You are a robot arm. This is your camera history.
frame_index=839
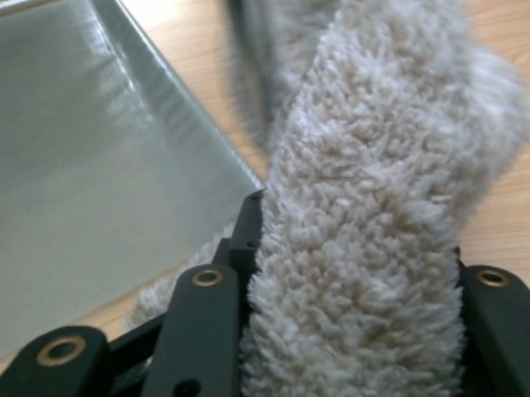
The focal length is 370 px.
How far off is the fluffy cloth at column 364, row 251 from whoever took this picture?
That's 2.6 in.
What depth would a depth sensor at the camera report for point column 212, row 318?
It's 2.5 in away.
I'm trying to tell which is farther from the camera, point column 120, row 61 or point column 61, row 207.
Point column 120, row 61 lies farther out.
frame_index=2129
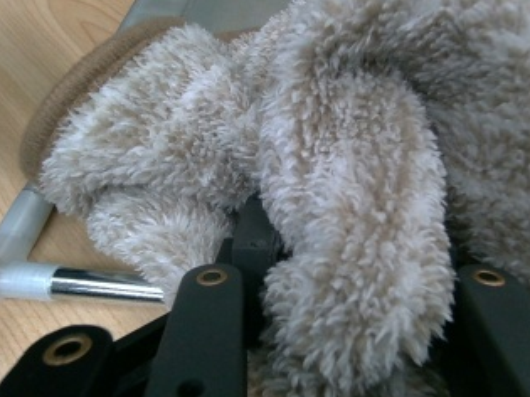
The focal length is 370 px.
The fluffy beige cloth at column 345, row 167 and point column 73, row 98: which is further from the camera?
Point column 73, row 98 sits farther back.
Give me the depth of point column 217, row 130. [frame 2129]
It's roughly 3.9 in from the lens.
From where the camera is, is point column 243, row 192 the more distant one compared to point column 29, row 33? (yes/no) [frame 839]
No
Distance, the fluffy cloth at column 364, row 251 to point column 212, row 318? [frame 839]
Around 1.1 in.
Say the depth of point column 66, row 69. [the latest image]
Depth: 7.4 in.
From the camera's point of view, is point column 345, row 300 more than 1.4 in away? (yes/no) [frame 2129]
Yes
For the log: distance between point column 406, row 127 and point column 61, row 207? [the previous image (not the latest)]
They're about 7.4 in apart.
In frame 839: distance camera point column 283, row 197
About 2.9 in.
